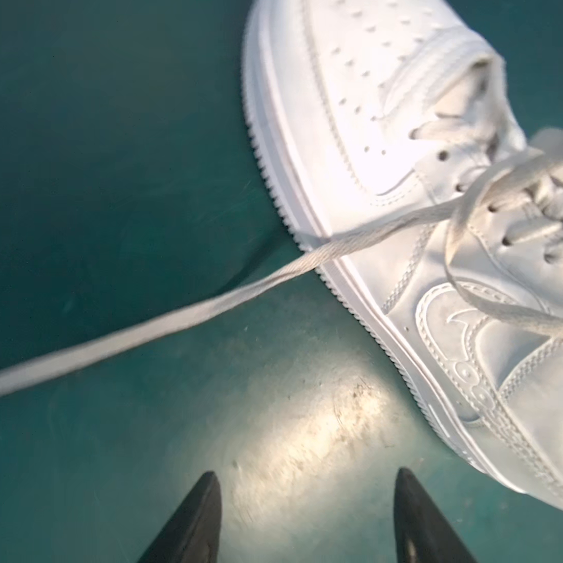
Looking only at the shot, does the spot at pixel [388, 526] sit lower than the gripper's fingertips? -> Yes.
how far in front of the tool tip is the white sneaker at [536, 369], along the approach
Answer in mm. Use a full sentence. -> The forward distance from the fingertips along the gripper's pointing direction to the white sneaker at [536, 369] is 37mm.
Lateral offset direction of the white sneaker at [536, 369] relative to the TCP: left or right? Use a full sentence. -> The lateral correction needed for the white sneaker at [536, 369] is to the right.
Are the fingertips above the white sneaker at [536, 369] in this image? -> No.
